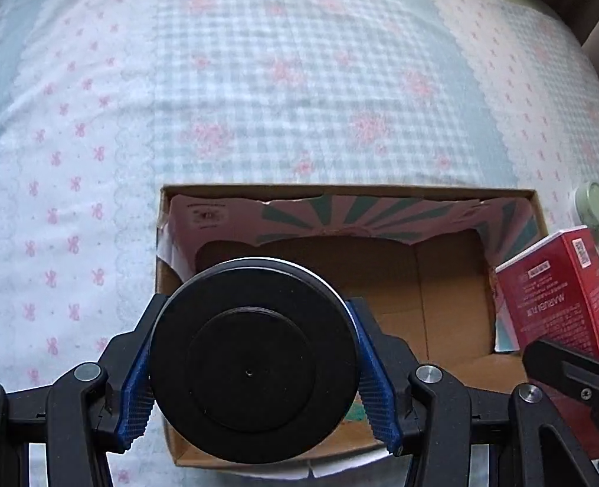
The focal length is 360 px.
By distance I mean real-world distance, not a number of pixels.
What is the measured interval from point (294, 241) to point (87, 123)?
0.24 m

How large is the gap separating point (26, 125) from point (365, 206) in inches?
13.79

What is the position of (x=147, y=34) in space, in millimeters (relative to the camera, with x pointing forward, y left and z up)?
(348, 175, 244)

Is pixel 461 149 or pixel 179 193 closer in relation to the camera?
pixel 179 193

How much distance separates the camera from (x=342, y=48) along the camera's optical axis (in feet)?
1.30

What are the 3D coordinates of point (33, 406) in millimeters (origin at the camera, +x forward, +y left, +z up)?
(60, 58, -39)

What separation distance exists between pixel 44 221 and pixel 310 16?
0.39m

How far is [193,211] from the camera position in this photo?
0.24 metres

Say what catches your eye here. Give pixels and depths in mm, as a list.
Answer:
- black-lidded jar (254,361): 75 mm
- open cardboard box (449,299): 342 mm
- bed (24,116): 293 mm

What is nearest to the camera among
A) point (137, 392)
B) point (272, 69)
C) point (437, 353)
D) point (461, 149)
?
point (137, 392)

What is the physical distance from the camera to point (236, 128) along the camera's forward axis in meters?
0.34

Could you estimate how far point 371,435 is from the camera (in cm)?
21.0

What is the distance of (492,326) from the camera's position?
13.54 inches

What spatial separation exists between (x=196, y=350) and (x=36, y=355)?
279mm

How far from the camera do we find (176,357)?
0.08 metres

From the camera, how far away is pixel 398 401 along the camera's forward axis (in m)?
0.07

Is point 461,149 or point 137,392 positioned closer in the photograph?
point 137,392

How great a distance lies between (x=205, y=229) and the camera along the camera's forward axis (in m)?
0.27
